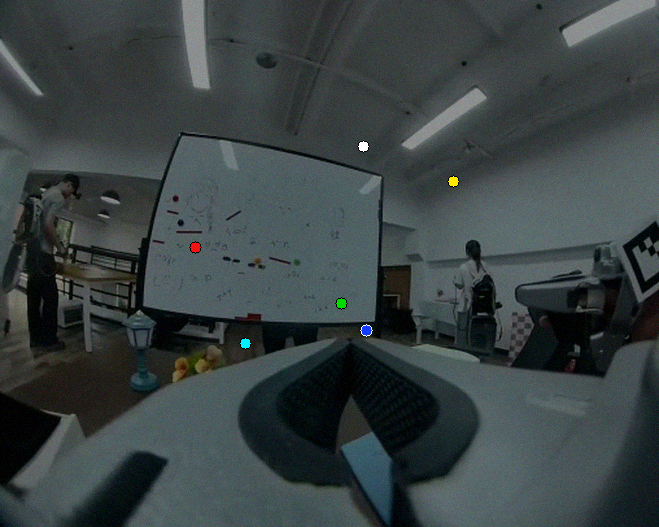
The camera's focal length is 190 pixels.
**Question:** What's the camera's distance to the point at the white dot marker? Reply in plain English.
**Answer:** It's 3.16 metres away.

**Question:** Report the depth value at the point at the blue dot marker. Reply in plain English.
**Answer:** Roughly 3.87 metres from the viewpoint.

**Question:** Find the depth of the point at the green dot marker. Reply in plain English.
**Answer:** The camera is 1.01 metres from the point at the green dot marker.

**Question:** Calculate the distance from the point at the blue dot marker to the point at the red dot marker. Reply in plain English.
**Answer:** That's roughly 3.64 metres.

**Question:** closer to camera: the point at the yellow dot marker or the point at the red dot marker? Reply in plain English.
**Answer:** The point at the red dot marker is closest.

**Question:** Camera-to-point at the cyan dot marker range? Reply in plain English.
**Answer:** That's 2.57 metres.

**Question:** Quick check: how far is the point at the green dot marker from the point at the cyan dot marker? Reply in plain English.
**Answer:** About 2.18 metres.

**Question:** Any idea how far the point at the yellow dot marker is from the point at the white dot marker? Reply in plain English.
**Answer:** Roughly 1.78 metres in a straight line.

